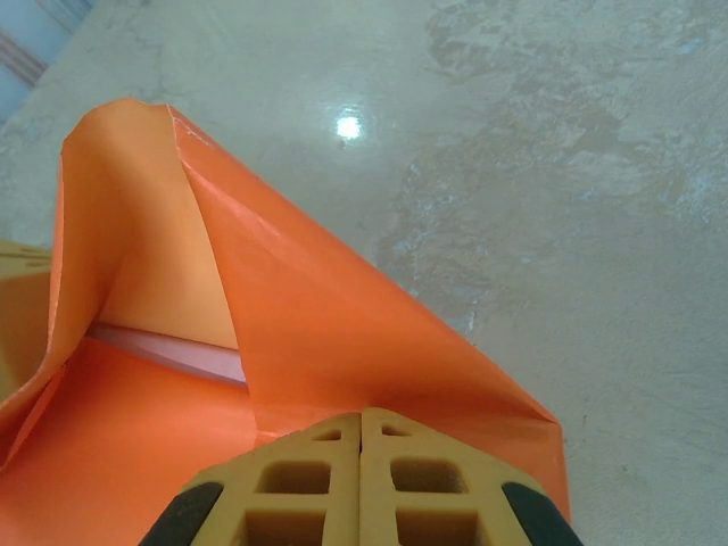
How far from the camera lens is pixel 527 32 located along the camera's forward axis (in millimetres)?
315

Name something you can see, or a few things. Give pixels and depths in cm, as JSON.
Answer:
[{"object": "gift box", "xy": [171, 349], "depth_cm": 12.8}]

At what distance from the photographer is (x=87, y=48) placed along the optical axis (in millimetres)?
513

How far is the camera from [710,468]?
0.19 meters

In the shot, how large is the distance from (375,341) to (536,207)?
0.21m

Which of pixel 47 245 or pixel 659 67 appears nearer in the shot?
pixel 659 67

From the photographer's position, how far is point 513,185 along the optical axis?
0.27 m

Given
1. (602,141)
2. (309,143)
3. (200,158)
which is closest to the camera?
(200,158)

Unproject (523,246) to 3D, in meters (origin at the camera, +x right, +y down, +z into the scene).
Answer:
(0.093, -0.014, 0.256)

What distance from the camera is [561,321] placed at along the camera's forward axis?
0.766 ft

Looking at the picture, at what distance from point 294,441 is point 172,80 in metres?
0.45

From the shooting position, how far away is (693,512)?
18.7 centimetres

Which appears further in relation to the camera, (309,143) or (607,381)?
(309,143)

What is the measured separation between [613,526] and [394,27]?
361 millimetres

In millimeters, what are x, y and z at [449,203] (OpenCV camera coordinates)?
(56, -42, 282)

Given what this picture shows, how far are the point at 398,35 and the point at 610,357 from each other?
283 millimetres

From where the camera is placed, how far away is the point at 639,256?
0.765ft

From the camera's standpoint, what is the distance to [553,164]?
269mm
